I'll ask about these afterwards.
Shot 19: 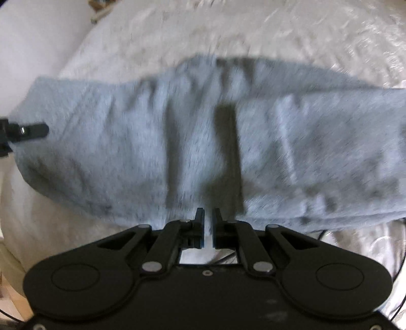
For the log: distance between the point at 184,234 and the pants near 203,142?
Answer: around 12.9 centimetres
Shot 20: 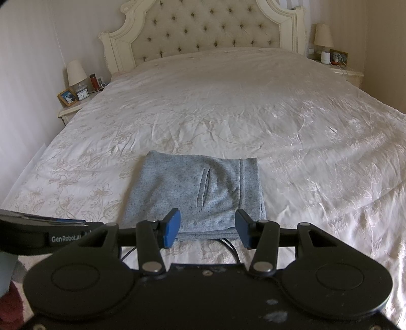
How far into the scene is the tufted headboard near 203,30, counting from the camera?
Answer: around 130.8 centimetres
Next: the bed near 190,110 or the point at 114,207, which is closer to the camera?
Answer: the point at 114,207
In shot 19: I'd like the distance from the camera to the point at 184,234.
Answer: around 9.7 centimetres
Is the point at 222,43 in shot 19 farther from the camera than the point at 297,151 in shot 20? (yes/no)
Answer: no
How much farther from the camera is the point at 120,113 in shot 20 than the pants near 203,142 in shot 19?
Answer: 61.6 centimetres
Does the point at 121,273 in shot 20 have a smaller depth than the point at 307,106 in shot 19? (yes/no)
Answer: yes
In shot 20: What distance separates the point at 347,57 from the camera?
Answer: around 126.2 centimetres
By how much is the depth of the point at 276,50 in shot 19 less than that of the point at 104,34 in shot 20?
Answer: 98.5 centimetres
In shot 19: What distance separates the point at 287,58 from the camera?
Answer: around 23.5 centimetres
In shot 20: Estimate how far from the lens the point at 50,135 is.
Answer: around 130.9 centimetres
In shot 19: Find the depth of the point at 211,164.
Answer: around 20.1 centimetres
